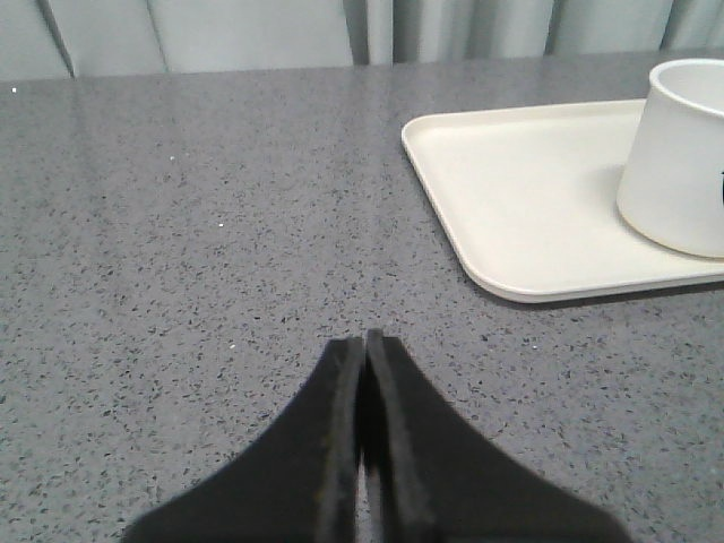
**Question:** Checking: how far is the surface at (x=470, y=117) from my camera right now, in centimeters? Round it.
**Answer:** 46 cm.

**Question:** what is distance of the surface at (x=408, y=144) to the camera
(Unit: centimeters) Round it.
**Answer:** 41 cm.

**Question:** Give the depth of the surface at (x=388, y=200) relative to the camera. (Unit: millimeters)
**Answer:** 377 mm.

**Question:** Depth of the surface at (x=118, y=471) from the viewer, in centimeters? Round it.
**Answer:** 22 cm.

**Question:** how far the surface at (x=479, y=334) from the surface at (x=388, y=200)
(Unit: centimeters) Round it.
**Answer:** 13 cm.

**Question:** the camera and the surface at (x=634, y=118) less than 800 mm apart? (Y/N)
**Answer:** Y.

